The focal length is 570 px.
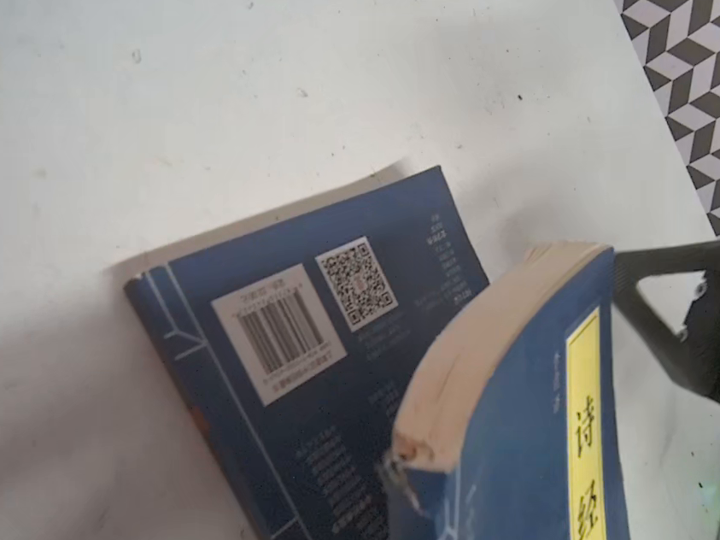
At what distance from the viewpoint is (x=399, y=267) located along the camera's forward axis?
21.5 cm

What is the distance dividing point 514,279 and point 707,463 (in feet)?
1.195

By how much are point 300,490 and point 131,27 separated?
0.145 m

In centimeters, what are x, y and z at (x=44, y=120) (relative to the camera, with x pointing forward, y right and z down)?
(15.8, -8.4, -3.6)

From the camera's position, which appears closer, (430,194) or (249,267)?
(249,267)

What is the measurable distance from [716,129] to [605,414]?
1.810ft

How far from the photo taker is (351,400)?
0.592 ft

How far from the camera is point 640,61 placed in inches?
24.17

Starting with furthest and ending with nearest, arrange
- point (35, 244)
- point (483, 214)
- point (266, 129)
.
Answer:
point (483, 214)
point (266, 129)
point (35, 244)

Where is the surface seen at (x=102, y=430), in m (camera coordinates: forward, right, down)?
(0.138, -0.063, 0.037)

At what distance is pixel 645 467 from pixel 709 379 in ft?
0.413

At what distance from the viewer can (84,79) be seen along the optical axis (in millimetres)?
171

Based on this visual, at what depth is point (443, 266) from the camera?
231 millimetres

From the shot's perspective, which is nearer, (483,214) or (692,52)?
(483,214)

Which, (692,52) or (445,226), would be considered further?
(692,52)

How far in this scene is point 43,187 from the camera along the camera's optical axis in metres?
0.150

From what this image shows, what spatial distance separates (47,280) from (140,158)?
0.155 feet

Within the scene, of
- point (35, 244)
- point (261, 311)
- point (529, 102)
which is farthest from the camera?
point (529, 102)

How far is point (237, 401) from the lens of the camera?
0.512 feet

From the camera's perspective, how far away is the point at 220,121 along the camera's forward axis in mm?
201

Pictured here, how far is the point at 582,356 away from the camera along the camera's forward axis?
0.485 ft

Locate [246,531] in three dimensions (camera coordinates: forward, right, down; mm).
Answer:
(152, -31, 68)
